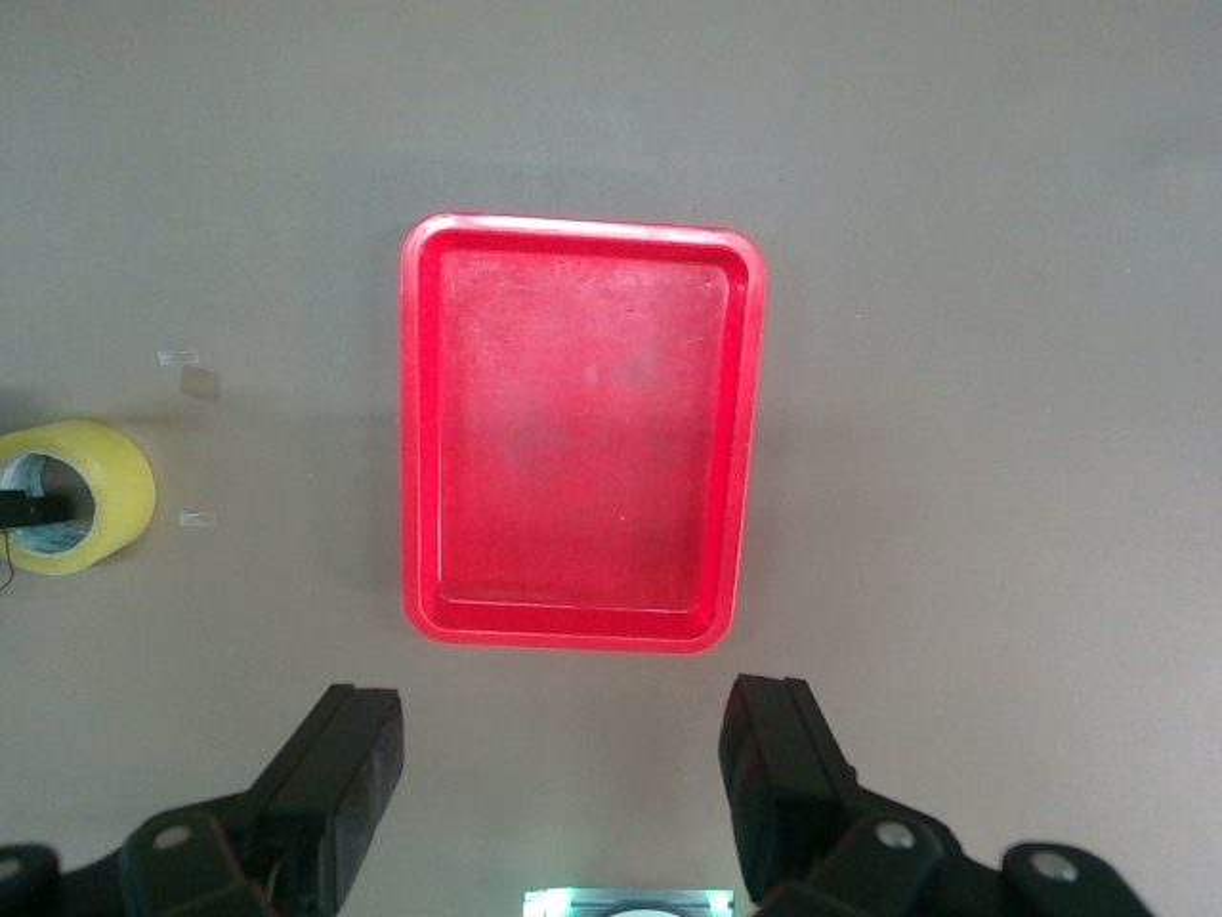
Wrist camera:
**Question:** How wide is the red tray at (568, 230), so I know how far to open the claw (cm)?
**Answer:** I'd estimate 26.5 centimetres.

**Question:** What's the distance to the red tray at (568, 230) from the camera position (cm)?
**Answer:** Roughly 53.2 centimetres from the viewpoint.

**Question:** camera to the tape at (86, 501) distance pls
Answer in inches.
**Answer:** About 23.3 inches.

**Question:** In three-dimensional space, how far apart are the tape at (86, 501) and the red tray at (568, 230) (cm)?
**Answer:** Around 44.6 centimetres, point to point.

